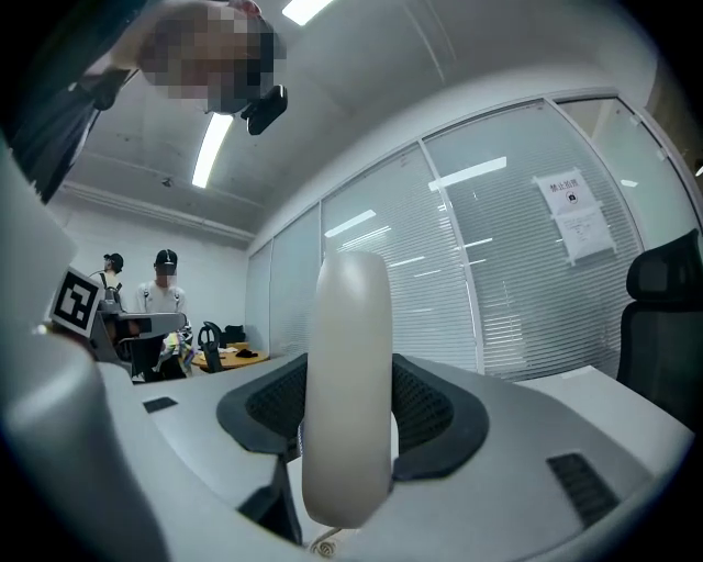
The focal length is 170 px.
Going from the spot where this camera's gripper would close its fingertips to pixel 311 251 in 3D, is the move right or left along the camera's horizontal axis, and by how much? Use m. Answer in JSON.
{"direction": "left", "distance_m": 0.398}

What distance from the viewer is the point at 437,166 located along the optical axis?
0.89 metres

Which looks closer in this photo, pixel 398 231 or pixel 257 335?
pixel 398 231

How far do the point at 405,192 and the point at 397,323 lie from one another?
84.9cm

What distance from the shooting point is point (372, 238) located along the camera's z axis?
3.739 feet

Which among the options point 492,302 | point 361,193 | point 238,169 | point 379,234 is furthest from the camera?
point 238,169

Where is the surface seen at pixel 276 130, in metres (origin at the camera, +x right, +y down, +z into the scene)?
(-1.028, -1.979, 1.672)

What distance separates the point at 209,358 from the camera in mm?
691

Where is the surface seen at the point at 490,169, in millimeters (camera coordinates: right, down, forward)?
(776, -610, 678)

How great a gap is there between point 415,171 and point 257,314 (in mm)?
2604

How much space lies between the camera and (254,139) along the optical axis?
1.74 metres

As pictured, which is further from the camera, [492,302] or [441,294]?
[441,294]

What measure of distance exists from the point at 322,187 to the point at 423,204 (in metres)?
1.14

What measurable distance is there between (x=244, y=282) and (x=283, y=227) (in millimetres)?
1570

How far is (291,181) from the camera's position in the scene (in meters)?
2.15

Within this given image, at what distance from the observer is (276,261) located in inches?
80.96

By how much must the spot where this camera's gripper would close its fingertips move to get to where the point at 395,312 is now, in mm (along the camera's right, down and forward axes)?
(262, 155, 852)

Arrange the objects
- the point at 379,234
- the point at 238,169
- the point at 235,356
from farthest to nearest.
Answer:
1. the point at 238,169
2. the point at 235,356
3. the point at 379,234

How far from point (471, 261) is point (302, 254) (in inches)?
57.97

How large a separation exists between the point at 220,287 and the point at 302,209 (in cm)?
214.5

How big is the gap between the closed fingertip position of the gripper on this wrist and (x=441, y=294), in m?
0.84

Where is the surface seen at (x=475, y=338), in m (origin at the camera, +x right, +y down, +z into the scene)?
(0.585, 0.295, 0.666)

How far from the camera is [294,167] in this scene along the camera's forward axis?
218.7cm

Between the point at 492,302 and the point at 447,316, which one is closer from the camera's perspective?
the point at 492,302

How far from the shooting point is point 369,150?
1.26 metres

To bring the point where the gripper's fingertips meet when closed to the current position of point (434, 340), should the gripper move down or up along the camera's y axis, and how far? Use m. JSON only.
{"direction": "down", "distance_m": 0.281}

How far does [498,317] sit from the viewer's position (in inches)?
24.29
